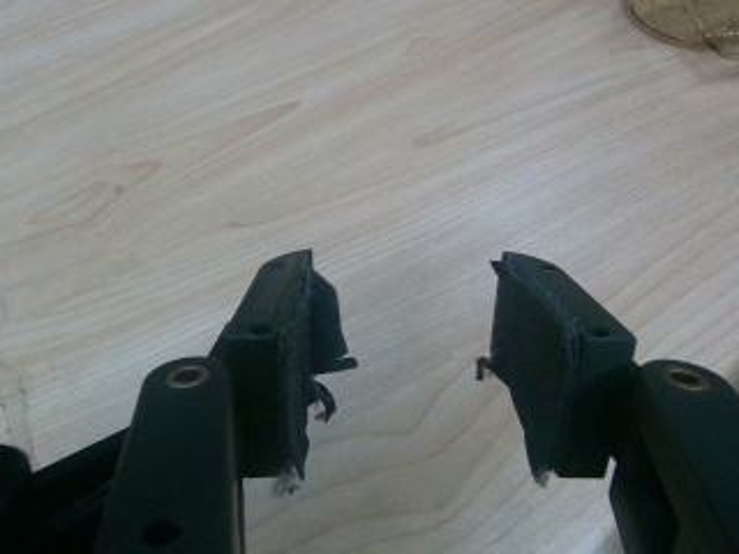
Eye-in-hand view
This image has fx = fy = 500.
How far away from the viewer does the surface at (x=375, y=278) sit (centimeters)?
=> Roughly 19.8 centimeters
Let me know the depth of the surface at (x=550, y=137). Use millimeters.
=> Roughly 230 millimeters
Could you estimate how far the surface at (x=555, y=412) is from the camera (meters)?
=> Roughly 0.079 meters
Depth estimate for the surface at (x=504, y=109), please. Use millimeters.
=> Roughly 239 millimeters
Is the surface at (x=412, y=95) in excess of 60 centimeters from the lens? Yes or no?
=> No
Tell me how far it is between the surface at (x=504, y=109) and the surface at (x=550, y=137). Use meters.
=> Roughly 0.026 meters
